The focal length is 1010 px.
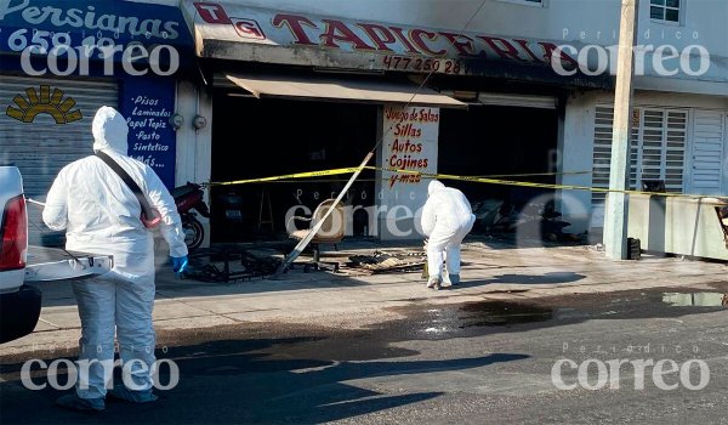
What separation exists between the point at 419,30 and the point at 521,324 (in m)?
8.17

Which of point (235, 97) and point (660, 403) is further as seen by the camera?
point (235, 97)

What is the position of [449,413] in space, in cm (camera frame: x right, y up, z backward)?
(56, -132, -660)

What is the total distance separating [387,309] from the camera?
11.1 m

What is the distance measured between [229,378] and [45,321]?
2819 mm

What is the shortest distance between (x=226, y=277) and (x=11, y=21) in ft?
14.9

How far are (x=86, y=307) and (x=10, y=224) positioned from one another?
31.8 inches

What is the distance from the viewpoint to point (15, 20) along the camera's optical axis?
13203 mm

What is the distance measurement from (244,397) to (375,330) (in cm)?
297

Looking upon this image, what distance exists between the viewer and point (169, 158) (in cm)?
1503

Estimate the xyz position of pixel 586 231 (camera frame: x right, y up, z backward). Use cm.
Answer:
(442, -37, -1997)

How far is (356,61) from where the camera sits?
15.8 m

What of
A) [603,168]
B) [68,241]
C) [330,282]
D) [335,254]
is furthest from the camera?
[603,168]

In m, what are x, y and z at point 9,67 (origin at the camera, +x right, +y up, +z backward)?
(-4.74, 1.94, -13.42)

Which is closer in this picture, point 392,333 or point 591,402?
point 591,402

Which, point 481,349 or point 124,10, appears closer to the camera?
point 481,349

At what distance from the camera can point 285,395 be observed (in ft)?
22.9

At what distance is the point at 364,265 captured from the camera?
1380 cm

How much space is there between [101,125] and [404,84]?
10.6m

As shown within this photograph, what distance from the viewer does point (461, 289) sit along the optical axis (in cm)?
1261

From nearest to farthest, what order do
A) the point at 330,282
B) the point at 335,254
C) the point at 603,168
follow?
the point at 330,282 → the point at 335,254 → the point at 603,168

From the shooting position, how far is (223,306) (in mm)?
10711

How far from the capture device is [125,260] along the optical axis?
254 inches
